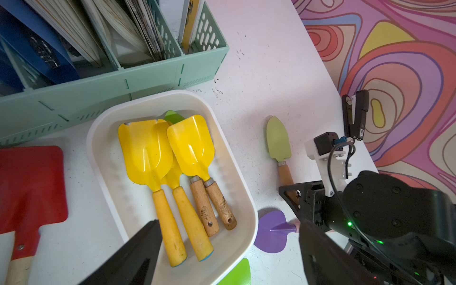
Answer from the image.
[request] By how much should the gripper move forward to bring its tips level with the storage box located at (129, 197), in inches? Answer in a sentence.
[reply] To be level with the storage box located at (129, 197), the gripper must still advance 4.4 in.
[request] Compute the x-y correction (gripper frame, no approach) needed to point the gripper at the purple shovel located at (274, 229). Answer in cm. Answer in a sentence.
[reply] It's 9.3 cm to the right and 20.9 cm down in the gripper's frame.
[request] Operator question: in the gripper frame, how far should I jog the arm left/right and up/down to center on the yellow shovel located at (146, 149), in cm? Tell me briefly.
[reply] Go 11.9 cm to the left and 2.6 cm down.
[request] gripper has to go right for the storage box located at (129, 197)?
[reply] no
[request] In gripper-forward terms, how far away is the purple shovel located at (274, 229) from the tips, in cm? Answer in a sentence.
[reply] Depth-wise, along the approach, the purple shovel located at (274, 229) lies in front of the fingers by 15.1 cm.
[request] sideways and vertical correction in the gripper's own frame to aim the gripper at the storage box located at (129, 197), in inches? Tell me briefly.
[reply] It's 5.8 in to the left and 3.5 in down.
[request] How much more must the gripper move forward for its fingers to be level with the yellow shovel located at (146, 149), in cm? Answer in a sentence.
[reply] Depth-wise, along the approach, the yellow shovel located at (146, 149) lies in front of the fingers by 13.8 cm.
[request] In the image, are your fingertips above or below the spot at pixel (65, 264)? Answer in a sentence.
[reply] The fingertips appear above the spot at pixel (65, 264) in the image.
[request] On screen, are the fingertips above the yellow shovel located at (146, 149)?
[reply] No.
